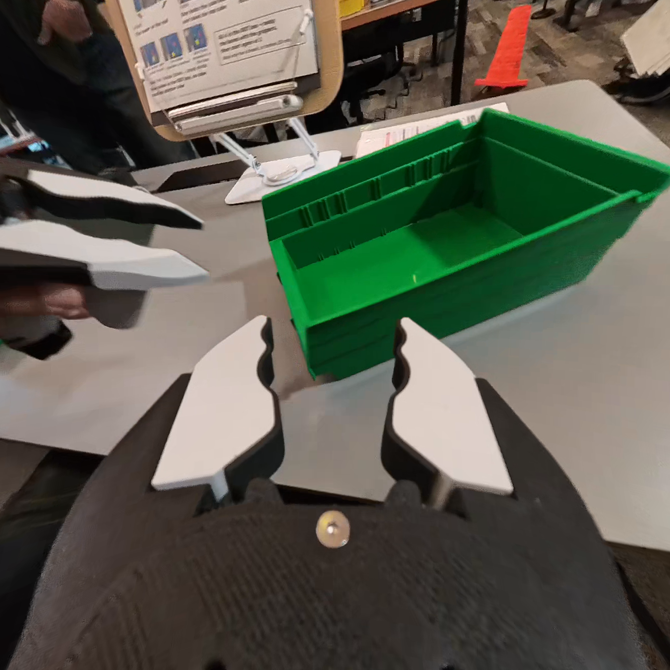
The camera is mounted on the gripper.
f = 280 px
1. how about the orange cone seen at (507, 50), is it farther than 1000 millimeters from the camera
Yes
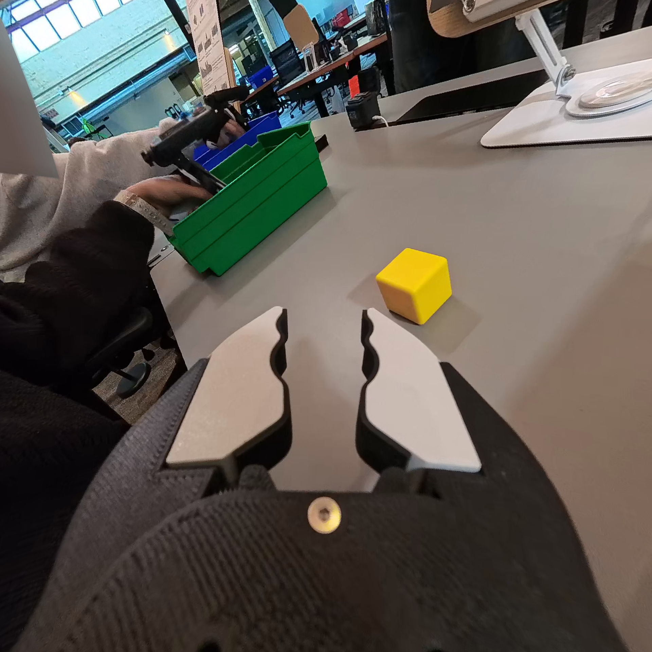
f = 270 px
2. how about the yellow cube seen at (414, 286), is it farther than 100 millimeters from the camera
Yes
